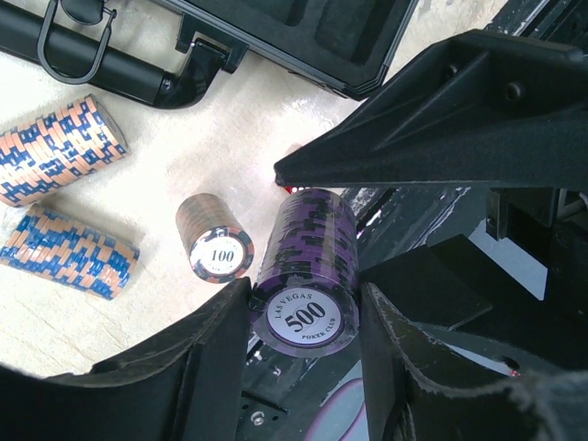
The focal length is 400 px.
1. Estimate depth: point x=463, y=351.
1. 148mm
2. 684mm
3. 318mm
1
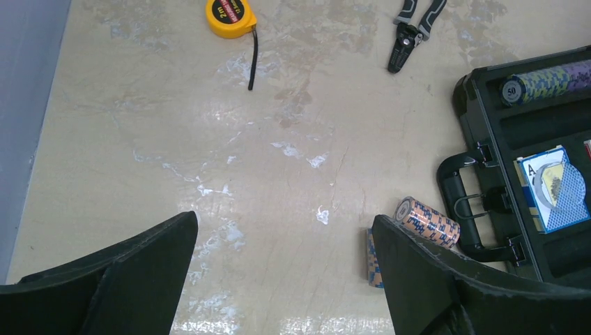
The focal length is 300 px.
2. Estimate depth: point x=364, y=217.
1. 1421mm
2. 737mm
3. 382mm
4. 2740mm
3
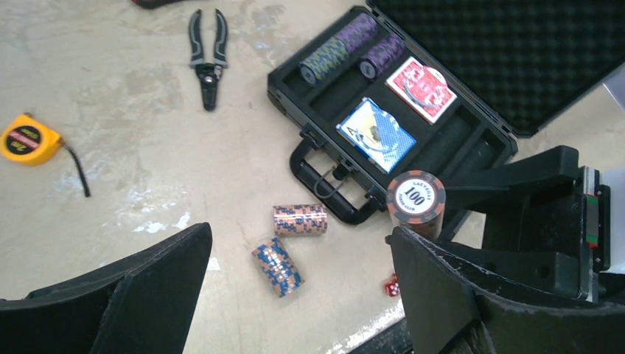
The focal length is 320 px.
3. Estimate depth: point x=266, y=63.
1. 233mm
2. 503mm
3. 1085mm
2
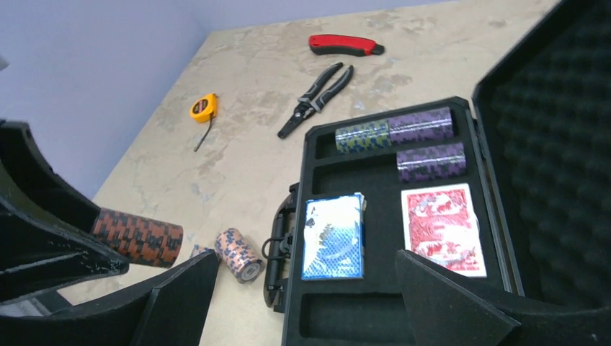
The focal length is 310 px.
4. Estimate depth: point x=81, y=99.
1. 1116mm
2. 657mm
2
